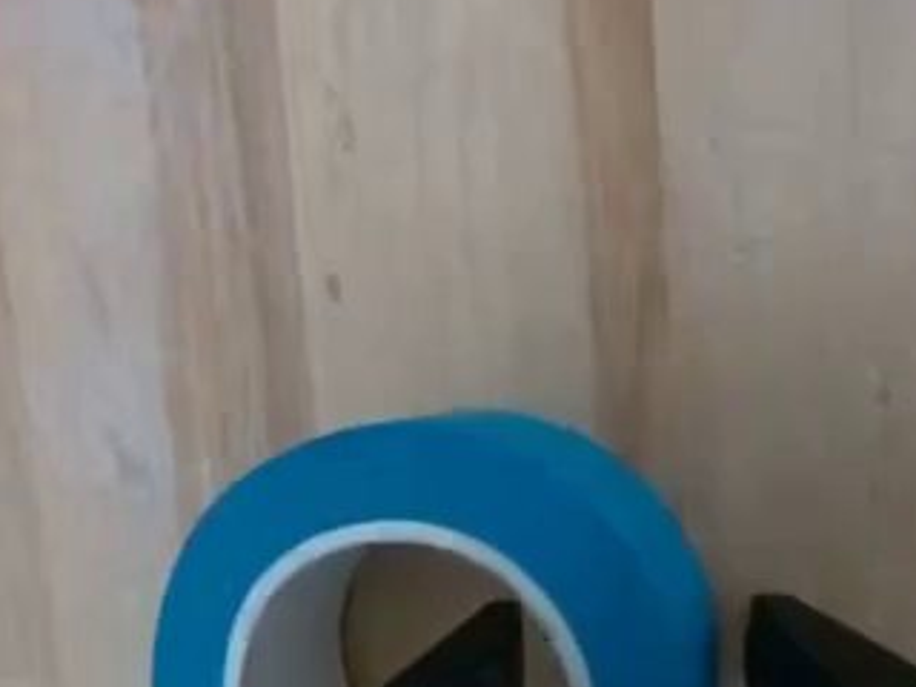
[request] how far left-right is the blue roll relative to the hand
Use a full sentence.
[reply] Laterally, the blue roll lies away from the gripper tips by 0.016m to the left.
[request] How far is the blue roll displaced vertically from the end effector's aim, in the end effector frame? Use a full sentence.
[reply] In the gripper's frame, the blue roll sits relative to its pointing line, up or down, at 0.023m up.
